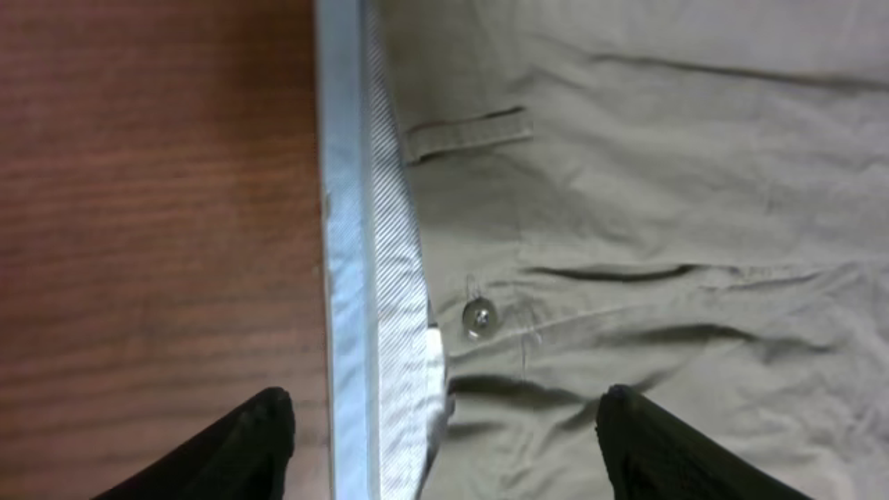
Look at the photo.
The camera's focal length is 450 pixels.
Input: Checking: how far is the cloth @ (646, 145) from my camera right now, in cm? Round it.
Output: Roughly 21 cm
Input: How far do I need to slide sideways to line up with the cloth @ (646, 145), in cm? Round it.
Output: Right by 9 cm
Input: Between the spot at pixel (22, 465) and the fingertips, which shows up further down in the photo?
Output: The spot at pixel (22, 465)
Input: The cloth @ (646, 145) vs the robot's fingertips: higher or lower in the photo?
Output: Higher
